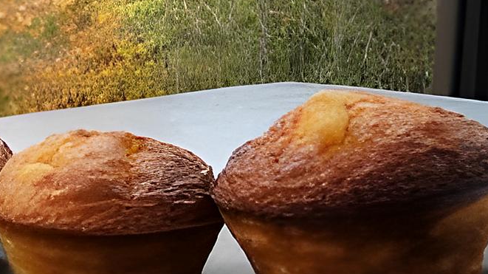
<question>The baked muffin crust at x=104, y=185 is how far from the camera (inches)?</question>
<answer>15.5</answer>
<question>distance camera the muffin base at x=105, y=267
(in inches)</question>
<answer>15.4</answer>
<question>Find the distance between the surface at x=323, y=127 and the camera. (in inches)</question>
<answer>15.3</answer>
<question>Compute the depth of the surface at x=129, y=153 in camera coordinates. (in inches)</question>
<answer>16.3</answer>
